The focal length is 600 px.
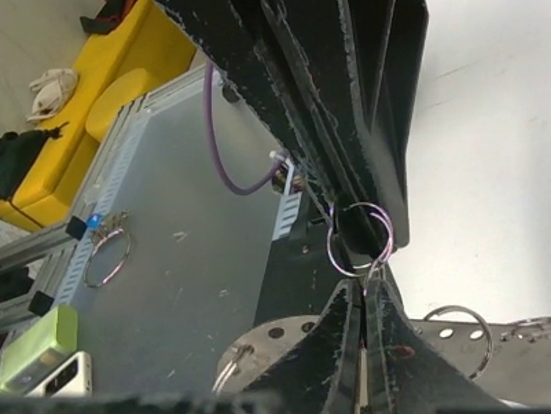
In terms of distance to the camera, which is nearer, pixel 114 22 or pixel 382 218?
pixel 382 218

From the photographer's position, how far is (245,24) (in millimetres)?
144

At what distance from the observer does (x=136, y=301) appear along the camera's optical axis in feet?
2.295

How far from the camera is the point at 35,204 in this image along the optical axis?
247.5 cm

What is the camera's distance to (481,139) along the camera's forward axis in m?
0.504

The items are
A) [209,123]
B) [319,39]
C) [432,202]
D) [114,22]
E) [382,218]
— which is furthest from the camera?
[114,22]

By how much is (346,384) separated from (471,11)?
0.626m

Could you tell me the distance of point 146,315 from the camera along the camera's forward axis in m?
0.673

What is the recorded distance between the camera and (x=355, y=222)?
0.551 ft

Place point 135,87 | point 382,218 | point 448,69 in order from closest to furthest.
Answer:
point 382,218
point 448,69
point 135,87

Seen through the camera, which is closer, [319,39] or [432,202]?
[319,39]

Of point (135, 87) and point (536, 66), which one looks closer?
point (536, 66)

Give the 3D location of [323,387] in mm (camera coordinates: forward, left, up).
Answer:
(82, -7, -25)

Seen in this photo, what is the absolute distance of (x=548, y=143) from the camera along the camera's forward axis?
1.480 feet

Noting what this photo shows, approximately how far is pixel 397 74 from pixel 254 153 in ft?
1.822

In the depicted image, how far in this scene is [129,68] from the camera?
2.869m

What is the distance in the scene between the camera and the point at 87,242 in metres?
0.865

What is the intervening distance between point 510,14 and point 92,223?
0.626m

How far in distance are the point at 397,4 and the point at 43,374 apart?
0.663 meters

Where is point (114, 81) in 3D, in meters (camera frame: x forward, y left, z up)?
(2.732, 0.682, 0.541)

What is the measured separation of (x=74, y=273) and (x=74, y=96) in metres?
2.153

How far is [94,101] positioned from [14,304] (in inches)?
77.97

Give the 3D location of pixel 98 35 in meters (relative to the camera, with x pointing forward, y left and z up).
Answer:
(3.212, 0.881, 0.871)
